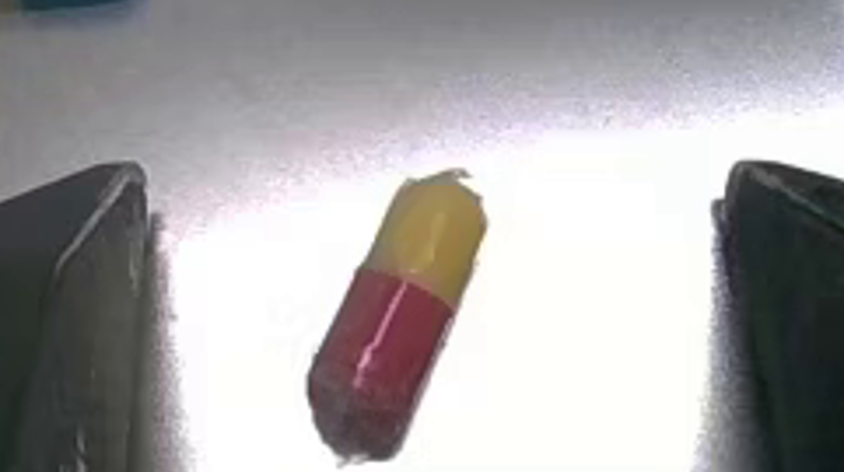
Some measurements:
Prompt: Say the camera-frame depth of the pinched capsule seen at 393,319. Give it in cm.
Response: about 9.8 cm

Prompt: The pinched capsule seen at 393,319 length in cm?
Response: about 2.2 cm

